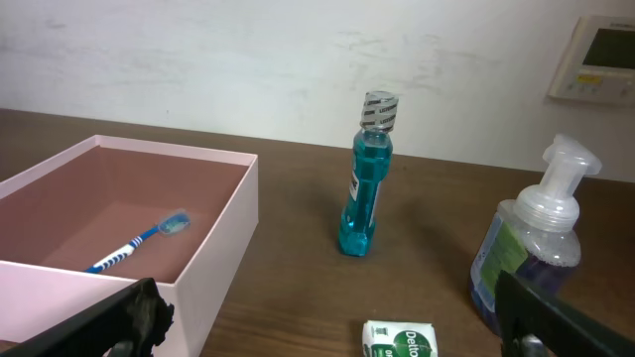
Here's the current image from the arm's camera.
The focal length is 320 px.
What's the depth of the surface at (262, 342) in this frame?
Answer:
Approx. 0.26 m.
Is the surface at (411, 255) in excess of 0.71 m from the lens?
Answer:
No.
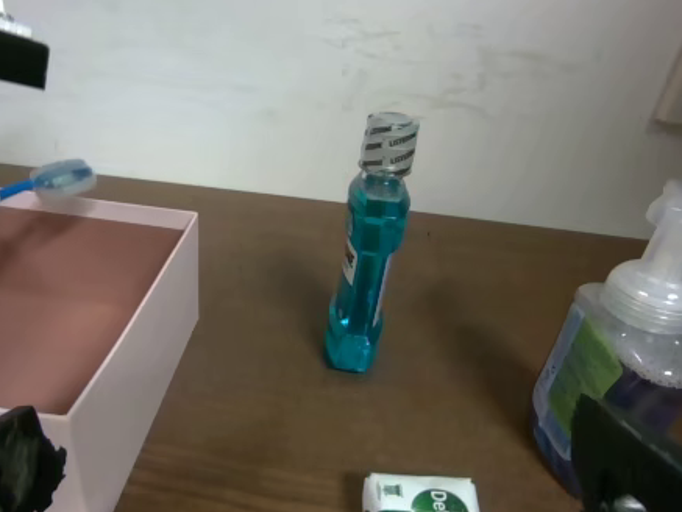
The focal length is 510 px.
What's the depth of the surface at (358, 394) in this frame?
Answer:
Approx. 0.35 m.
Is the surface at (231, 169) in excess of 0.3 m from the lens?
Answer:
Yes.
